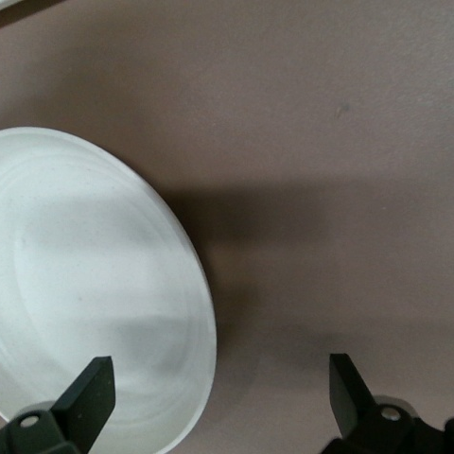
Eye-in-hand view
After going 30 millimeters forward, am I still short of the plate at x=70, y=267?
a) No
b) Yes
b
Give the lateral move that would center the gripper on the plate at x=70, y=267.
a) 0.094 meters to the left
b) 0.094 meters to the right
a
